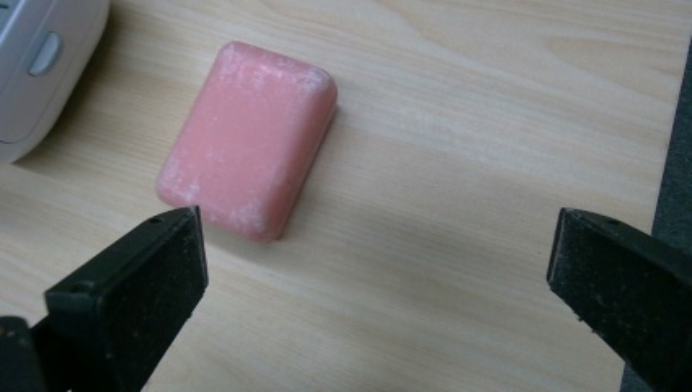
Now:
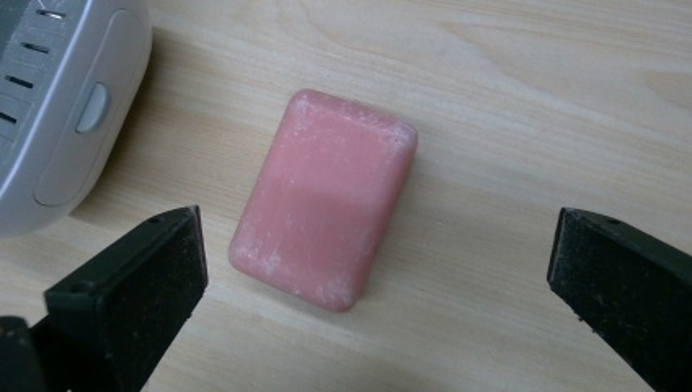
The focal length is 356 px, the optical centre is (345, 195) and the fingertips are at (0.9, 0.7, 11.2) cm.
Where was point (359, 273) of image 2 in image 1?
[272, 202]
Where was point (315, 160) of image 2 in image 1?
[236, 100]
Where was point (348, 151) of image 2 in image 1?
[266, 91]
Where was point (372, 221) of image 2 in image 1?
[285, 153]
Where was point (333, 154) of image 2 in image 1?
[253, 94]
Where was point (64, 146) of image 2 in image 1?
[15, 86]
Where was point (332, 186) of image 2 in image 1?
[250, 122]
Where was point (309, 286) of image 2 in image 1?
[224, 212]
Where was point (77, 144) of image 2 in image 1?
[28, 86]
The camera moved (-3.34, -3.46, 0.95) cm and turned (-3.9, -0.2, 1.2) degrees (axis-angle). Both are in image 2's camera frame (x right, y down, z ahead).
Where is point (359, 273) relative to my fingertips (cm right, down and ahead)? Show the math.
In image 1: (272, 202)
Lens distortion: small
Corrected for the turn = (272, 202) rotated by (3.9, 0.2, -1.2) degrees = (273, 179)
Shift in y = 179 - 273 = -94 px
Pixels from centre = 179 - 195 = -16 px
Depth = (focal length * move down - pixels from centre * move ahead) / shift = (356 * (-3.46) - (-16) * 0.95) / (-94) = (-1231.76 - (-15.2)) / (-94) = -1216.56 / (-94) = 12.9 cm
Right of the camera = (x - centre x) * depth / focal length = (359 - 345) * 12.9 / 356 = 0.5 cm
Down from the camera = (y - centre y) * depth / focal length = (273 - 195) * 12.9 / 356 = 2.8 cm
Offset = (right, down, depth) - fingertips = (0.5, 2.8, 12.9) - (0.9, 0.7, 11.2) = (-0.4, 2.1, 1.7) cm
Between the fingers? no
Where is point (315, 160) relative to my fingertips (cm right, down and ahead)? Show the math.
In image 1: (236, 100)
Lens distortion: small
Corrected for the turn = (236, 100) rotated by (3.9, 0.2, -1.2) degrees = (233, 76)
Shift in y = 76 - 160 = -84 px
Pixels from centre = 76 - 195 = -119 px
Depth = (focal length * move down - pixels from centre * move ahead) / shift = (356 * (-3.46) - (-119) * 0.95) / (-84) = (-1231.76 - (-113.05)) / (-84) = -1118.71 / (-84) = 13.3 cm
Right of the camera = (x - centre x) * depth / focal length = (315 - 345) * 13.3 / 356 = -1.1 cm
Down from the camera = (y - centre y) * depth / focal length = (160 - 195) * 13.3 / 356 = -1.3 cm
Offset = (right, down, depth) - fingertips = (-1.1, -1.3, 13.3) - (0.9, 0.7, 11.2) = (-2.0, -2.0, 2.1) cm
Between the fingers? no
